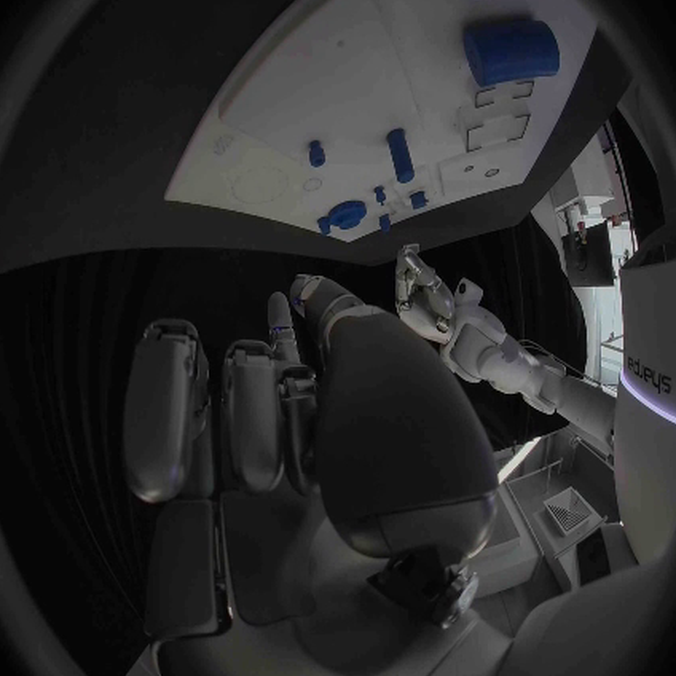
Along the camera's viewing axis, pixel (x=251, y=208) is 24 centimetres out.
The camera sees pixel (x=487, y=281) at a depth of 100 centimetres.
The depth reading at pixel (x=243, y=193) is 20 centimetres.
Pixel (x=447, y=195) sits 31 centimetres from the camera.
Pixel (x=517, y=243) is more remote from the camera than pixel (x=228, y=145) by 91 centimetres.
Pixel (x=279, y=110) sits 11 centimetres from the camera.
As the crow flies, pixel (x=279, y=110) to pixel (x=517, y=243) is 156 centimetres.
